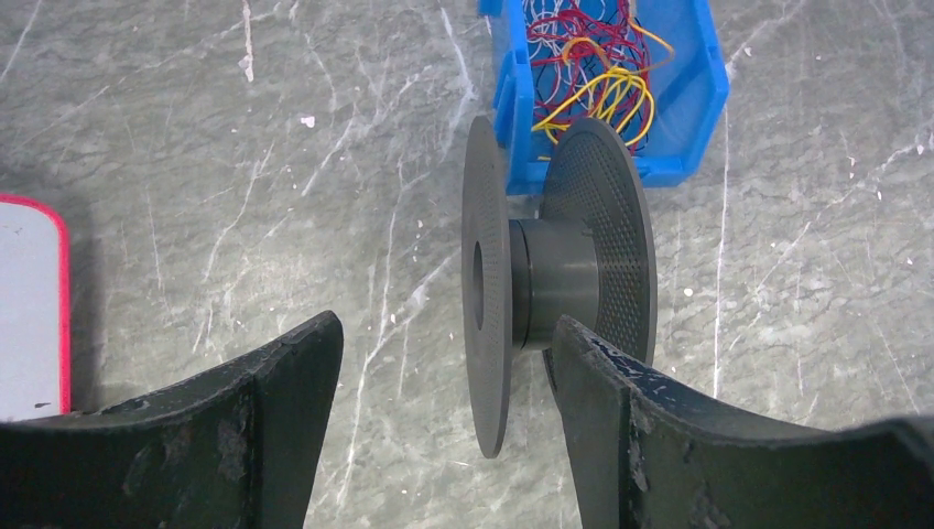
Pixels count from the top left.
Would a gripper starting at the right edge of the image have less or more risk of hitting the blue bin near (688, 79) than one at the left edge? more
If I tell the robot to shift its gripper rightward in the camera frame, will that help it reach the spool near (553, 265)? yes
